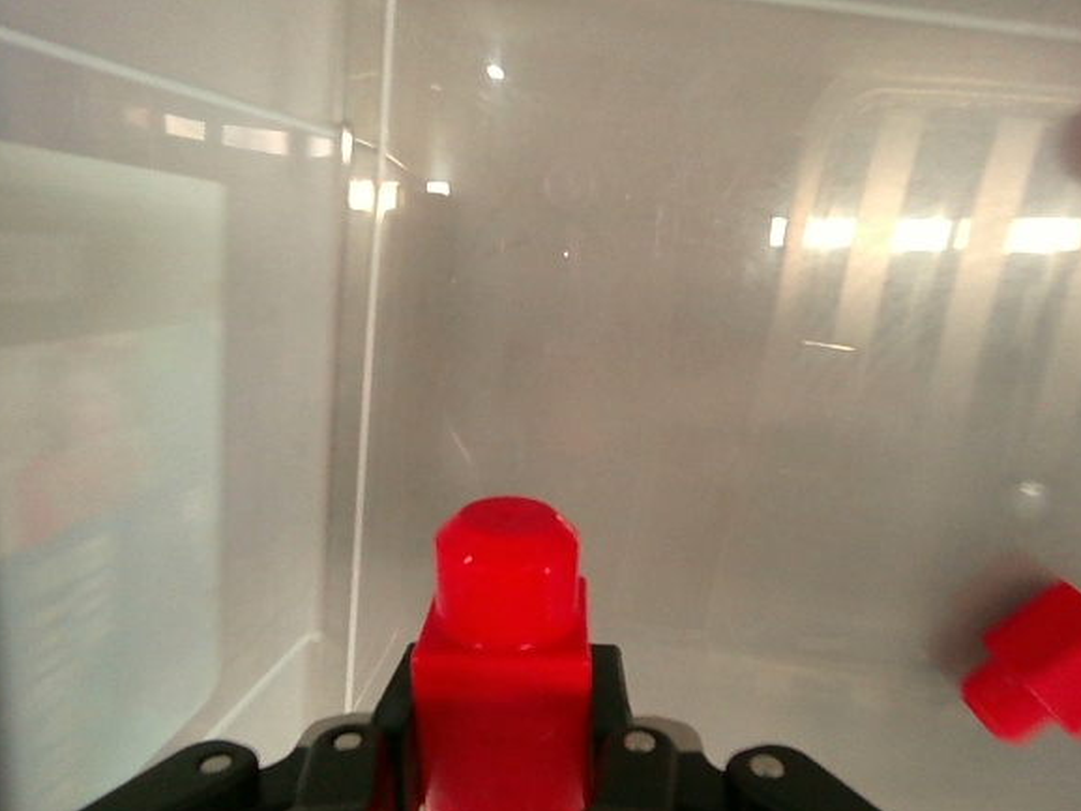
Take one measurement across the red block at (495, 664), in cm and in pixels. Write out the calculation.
True span ≈ 3.1 cm
Edges: (411, 664), (592, 664)
Span in the image = 592 - 411 = 181 px
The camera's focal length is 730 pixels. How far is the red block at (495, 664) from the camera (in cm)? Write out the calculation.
Depth = focal length * true span / span in the image = 730 * 3.1 / 181 = 12.5 cm
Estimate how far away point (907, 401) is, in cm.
25.8
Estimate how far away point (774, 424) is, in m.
0.26
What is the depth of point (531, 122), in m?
0.24
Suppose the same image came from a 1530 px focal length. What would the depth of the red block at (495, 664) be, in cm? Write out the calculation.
Depth = focal length * true span / span in the image = 1530 * 3.1 / 181 = 26.2 cm
